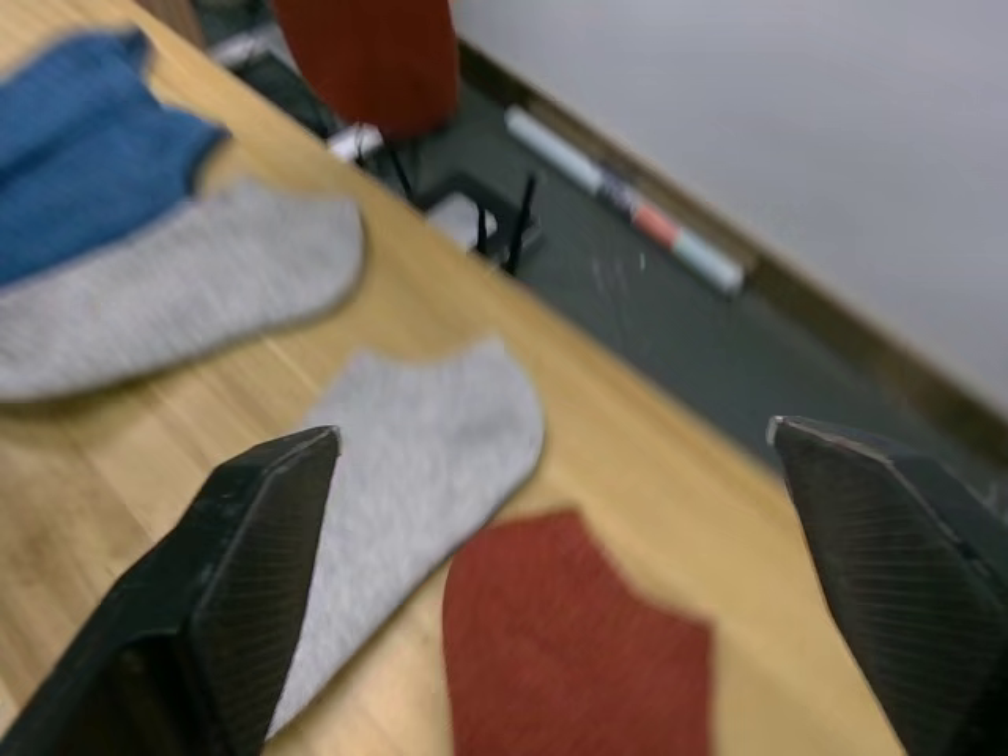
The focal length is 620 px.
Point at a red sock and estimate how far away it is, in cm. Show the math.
Location: (564, 665)
Edges: (444, 633), (709, 633)
Apparent size = 709 − 444 = 265 px
Actual size ≈ 9.6 cm
Distance = focal length × actual size / apparent size = 620 × 9.6 / 265 = 22.5 cm
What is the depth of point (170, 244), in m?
0.30
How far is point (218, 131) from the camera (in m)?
0.35
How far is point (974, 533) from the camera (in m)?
0.06
